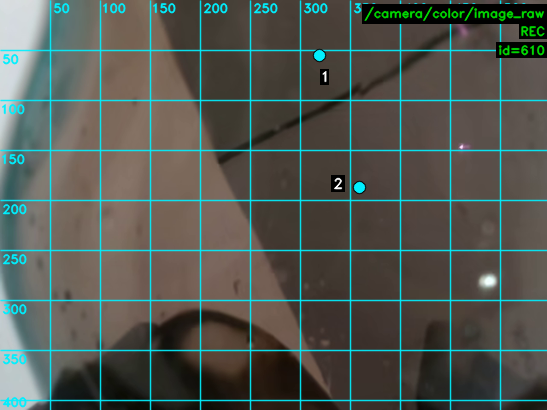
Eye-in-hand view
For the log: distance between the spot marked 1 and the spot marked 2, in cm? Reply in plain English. Somewhere around 7.9 centimeters.
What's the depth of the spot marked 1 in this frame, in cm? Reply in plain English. Looks like 29.8 centimeters.
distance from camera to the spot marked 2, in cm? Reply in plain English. It's roughly 29.5 centimeters from the lens.
